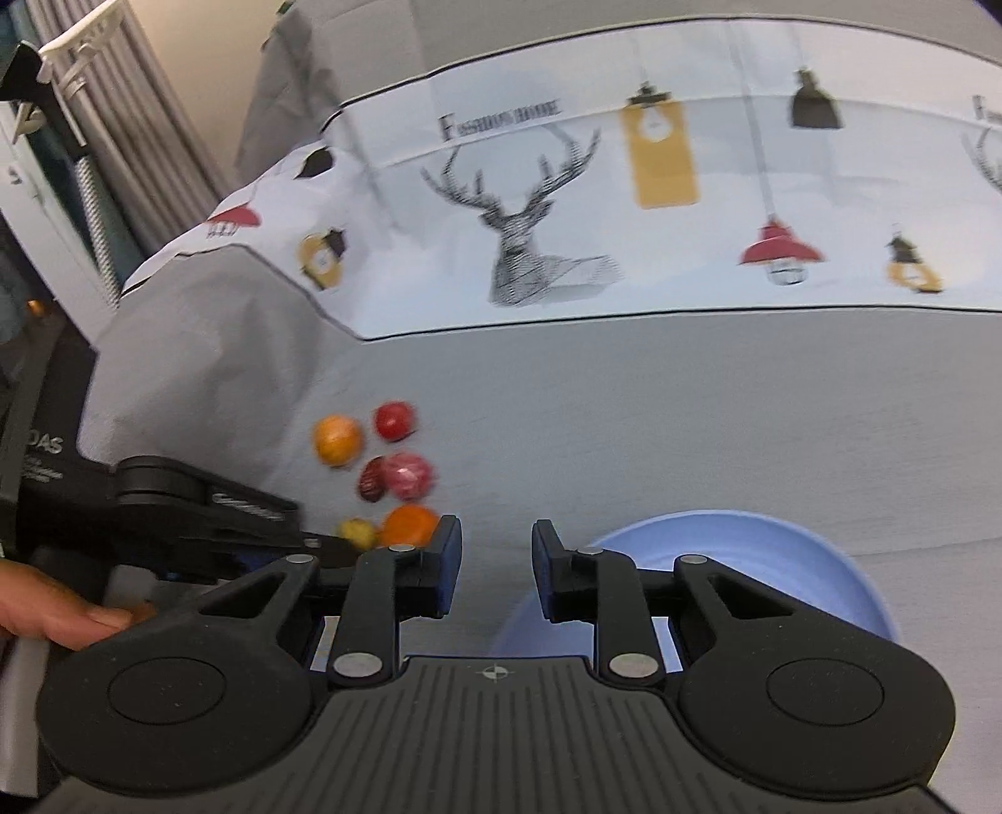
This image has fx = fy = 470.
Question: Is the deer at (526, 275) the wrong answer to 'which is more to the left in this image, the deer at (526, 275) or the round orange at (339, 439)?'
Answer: Yes

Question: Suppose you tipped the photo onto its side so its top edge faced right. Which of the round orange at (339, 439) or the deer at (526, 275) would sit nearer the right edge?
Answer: The deer

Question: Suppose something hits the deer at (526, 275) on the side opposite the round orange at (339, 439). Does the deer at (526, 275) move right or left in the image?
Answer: Left

